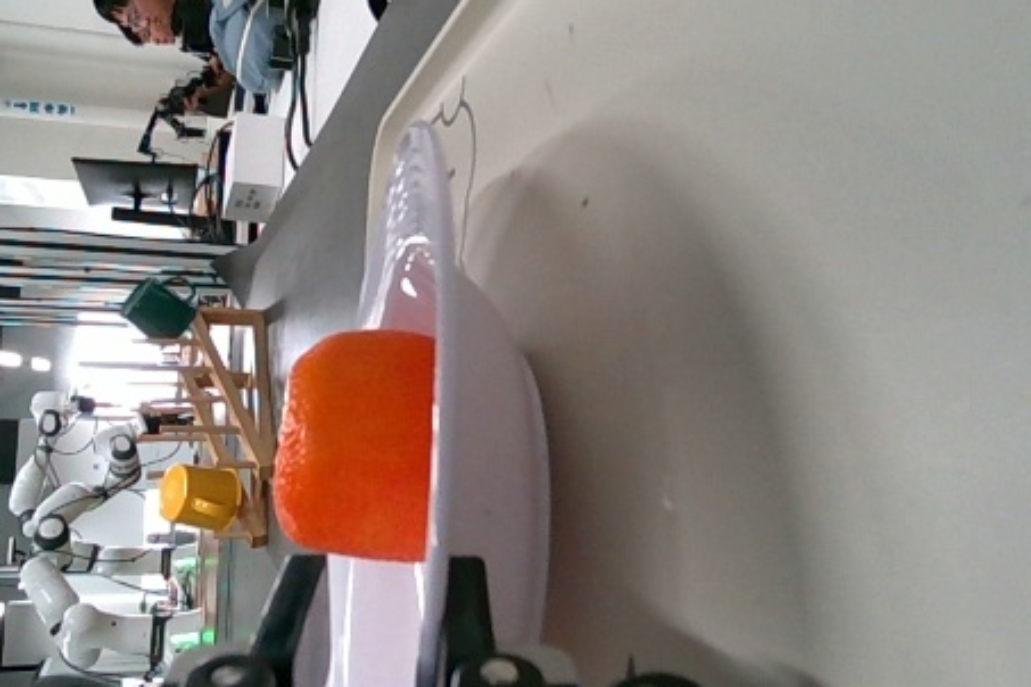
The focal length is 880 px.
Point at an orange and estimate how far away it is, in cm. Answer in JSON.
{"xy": [356, 433], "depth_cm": 20.8}
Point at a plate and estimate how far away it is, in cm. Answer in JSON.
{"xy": [492, 476], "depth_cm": 16.3}
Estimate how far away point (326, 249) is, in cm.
63.8
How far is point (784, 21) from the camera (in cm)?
14.3
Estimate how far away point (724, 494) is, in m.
0.149
